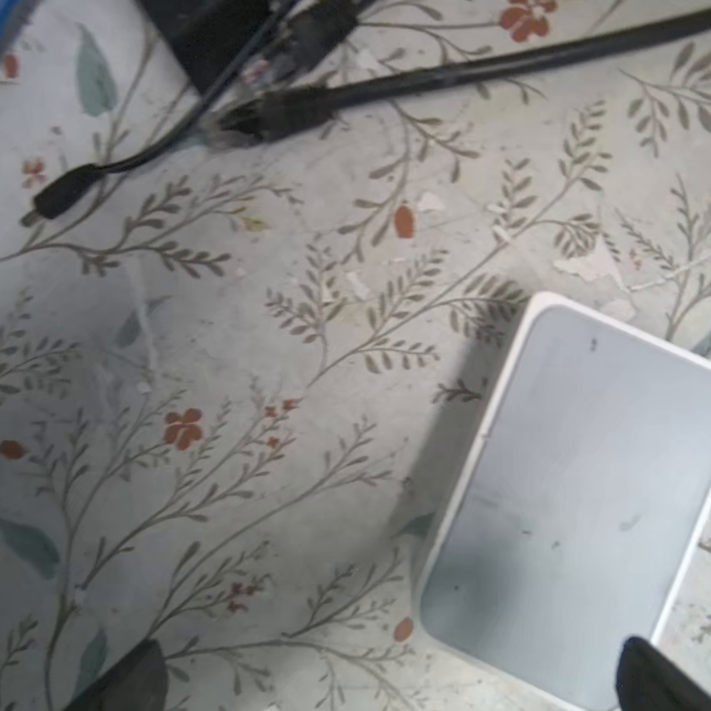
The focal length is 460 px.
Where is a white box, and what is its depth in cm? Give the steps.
Pixel: (582, 505)
Opposite edges: (506, 672), (652, 336)
Span in the image = sqrt((652 - 506)**2 + (672 - 336)**2) = 366 px
True span ~ 10.3 cm
Depth = focal length * true span / span in the image = 460 * 10.3 / 366 = 12.9 cm
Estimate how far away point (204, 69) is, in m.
0.150
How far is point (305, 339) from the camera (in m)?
0.159
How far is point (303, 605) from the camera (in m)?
0.157
